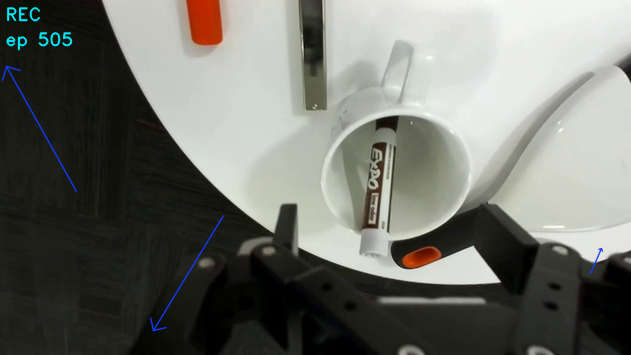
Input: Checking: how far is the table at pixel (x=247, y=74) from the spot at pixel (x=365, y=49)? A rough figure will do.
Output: ~9 centimetres.
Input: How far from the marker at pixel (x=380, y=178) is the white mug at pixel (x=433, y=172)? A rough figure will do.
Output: ~6 centimetres.
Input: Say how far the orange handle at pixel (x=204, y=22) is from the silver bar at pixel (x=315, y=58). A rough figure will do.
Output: ~8 centimetres.
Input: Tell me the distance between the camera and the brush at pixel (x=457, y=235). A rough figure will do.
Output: ~33 centimetres.
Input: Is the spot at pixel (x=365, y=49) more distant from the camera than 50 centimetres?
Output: No.
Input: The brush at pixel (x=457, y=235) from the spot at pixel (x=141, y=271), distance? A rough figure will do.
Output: ~135 centimetres.
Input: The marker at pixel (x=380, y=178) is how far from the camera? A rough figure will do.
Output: ~22 centimetres.
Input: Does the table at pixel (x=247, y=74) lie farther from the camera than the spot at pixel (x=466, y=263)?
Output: No.
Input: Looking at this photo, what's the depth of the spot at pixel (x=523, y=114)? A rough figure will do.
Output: ~30 centimetres.
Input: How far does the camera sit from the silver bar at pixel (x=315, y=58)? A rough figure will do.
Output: ~26 centimetres.
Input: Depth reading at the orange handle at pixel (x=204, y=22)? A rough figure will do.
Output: ~24 centimetres.
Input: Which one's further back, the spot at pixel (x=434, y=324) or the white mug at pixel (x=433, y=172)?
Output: The white mug at pixel (x=433, y=172).
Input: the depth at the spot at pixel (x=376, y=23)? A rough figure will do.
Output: ~26 centimetres.
